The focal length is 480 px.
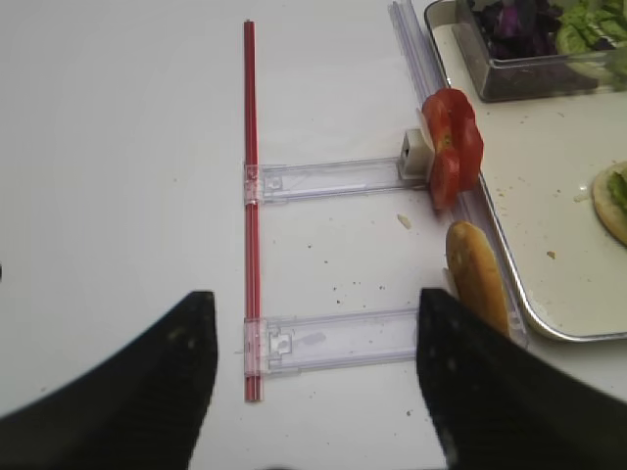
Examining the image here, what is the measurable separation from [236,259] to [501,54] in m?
0.313

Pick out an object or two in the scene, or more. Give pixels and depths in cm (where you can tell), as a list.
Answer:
- tray (568,284): 34.9 cm
- clear holder (333,180)
- white table (118,147): 43.8 cm
- tomato slices (450,147): 35.3 cm

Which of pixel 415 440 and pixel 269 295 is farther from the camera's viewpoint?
pixel 269 295

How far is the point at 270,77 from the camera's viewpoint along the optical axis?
0.489 m

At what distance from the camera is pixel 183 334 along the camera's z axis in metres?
0.095

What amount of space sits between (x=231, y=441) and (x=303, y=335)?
7.9 cm

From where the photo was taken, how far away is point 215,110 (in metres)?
0.463

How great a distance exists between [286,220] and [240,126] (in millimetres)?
116

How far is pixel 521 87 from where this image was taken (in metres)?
0.442

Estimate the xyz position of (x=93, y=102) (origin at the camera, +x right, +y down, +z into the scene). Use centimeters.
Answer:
(-21.6, -10.8, 47.2)

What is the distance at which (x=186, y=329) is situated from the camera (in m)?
0.097

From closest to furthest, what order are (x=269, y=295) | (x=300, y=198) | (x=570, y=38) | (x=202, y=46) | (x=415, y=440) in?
(x=415, y=440), (x=269, y=295), (x=300, y=198), (x=570, y=38), (x=202, y=46)

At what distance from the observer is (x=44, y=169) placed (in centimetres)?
42.6

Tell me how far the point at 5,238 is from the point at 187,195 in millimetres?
146

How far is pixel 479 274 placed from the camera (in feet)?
0.919

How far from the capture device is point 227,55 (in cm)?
50.6

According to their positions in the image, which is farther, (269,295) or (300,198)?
(300,198)

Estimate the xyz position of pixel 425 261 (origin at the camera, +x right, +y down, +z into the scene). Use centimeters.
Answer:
(8.4, 3.7, 36.4)
